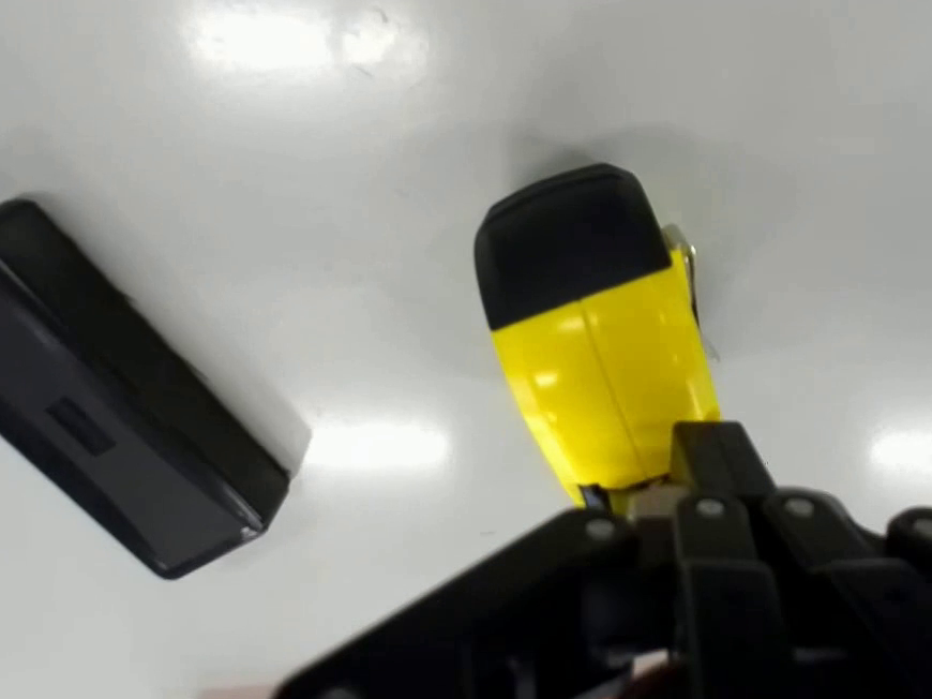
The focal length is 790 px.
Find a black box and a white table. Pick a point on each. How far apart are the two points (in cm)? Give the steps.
Black box: at (76, 387), depth ~ 22.6 cm
White table: at (836, 213), depth ~ 23.1 cm
Difference in the image plane ~ 22.6 cm
Depth difference = 23.1 - 22.6 = 0.5 cm
Total distance = sqrt(difference in the image plane**2 + depth difference**2) = sqrt(22.6**2 + 0.5**2) = 22.6 cm
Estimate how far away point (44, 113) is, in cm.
21.5
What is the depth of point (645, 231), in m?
0.18
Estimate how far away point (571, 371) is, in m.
0.17
